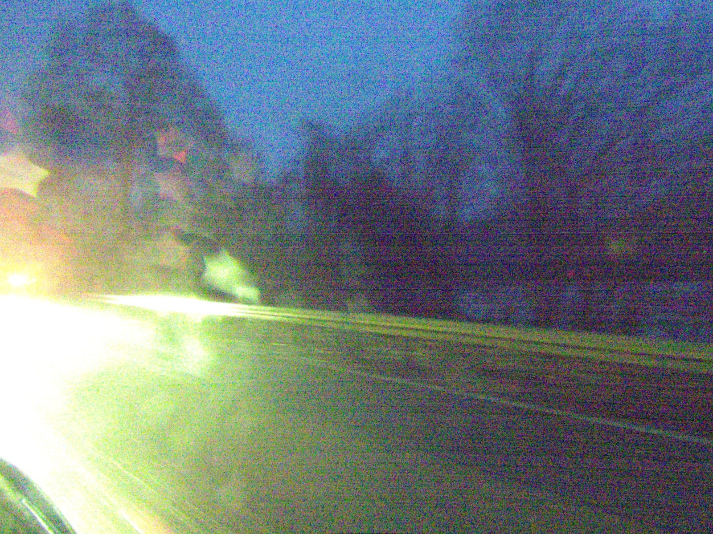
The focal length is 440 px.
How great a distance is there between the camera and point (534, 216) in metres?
31.4

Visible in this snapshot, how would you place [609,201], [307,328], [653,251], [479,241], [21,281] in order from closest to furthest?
[307,328] → [21,281] → [653,251] → [609,201] → [479,241]

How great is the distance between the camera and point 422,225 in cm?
3950

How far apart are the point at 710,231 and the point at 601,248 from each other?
546 centimetres

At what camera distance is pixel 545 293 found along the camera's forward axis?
89.7 ft

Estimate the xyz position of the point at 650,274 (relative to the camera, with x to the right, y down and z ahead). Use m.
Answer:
(16.29, 0.42, 23.86)

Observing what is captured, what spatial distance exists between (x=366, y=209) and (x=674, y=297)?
3115 cm

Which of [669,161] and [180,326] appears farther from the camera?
[669,161]

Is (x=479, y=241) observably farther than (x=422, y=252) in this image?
No

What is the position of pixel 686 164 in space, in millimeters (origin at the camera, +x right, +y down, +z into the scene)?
(17927, -5412, 23330)

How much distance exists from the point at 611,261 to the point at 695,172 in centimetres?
640

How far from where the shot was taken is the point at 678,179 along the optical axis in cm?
2352

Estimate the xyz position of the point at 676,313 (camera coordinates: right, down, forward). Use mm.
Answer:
(16842, 2378, 22600)

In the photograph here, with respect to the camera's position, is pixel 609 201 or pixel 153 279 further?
pixel 153 279

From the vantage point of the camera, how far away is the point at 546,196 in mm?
30927

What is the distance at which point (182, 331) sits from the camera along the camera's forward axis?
1200cm

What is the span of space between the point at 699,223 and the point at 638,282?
4.29 meters

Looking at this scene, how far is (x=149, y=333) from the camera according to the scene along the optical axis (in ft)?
38.8

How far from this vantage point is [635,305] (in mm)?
23952

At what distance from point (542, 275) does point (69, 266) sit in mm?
37052

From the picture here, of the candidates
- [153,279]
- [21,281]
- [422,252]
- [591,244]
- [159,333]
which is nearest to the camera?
[159,333]

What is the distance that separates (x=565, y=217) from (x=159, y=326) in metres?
27.2

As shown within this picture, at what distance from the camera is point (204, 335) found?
11.0 meters
